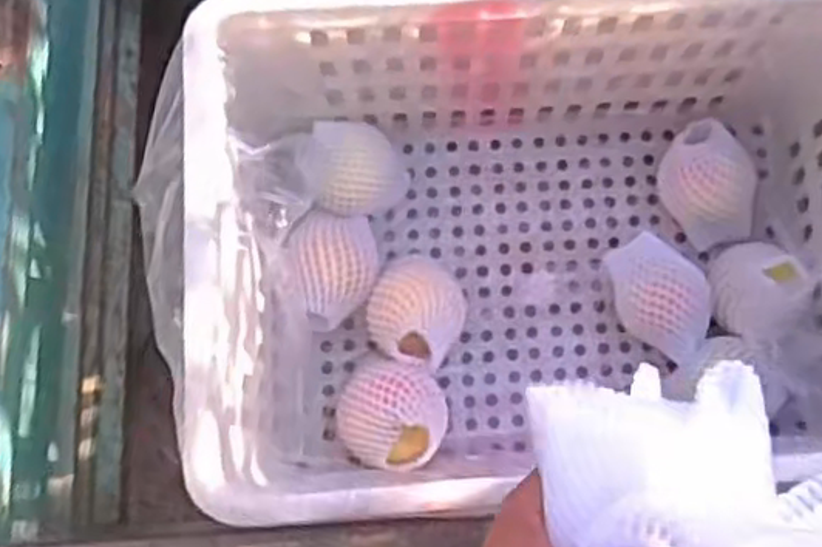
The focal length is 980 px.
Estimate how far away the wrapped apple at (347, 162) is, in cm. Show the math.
Edges: (300, 168), (406, 168)
Actual size ≈ 9.9 cm
Apparent size = 406 − 300 = 106 px
Depth = focal length × actual size ÷ apparent size = 980 × 9.9 ÷ 106 = 91.5 cm
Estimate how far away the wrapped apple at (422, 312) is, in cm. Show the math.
Edges: (418, 255), (419, 364)
Actual size ≈ 9.9 cm
Apparent size = √((419 − 418)² + (364 − 255)²) = 109 px
Depth = focal length × actual size ÷ apparent size = 980 × 9.9 ÷ 109 = 89.0 cm
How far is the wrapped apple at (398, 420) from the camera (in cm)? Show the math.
Edges: (333, 416), (449, 416)
Actual size ≈ 10.1 cm
Apparent size = 449 − 333 = 116 px
Depth = focal length × actual size ÷ apparent size = 980 × 10.1 ÷ 116 = 85.3 cm
